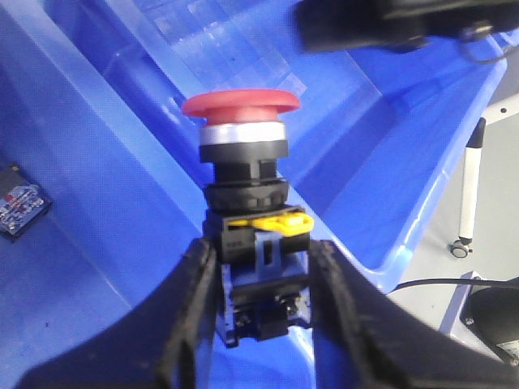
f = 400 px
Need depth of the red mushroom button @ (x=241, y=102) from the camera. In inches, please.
4.3 inches.
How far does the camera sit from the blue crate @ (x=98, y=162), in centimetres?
22.3 centimetres.
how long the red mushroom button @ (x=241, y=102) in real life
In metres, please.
0.034 metres.
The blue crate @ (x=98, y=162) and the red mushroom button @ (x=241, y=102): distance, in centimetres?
14.2 centimetres.
